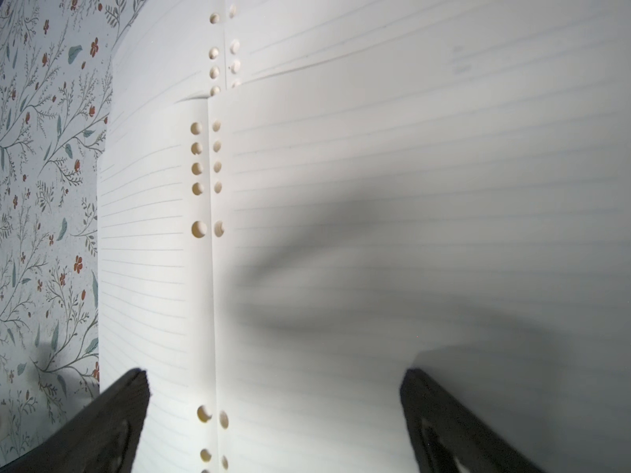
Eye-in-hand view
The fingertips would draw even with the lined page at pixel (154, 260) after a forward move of 7.0 cm.
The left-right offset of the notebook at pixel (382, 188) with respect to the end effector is 4.0 cm to the right.
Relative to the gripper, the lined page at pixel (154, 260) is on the left.
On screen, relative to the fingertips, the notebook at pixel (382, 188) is higher.
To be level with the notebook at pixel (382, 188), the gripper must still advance 3.6 cm.
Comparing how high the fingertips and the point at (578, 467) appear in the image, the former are higher.
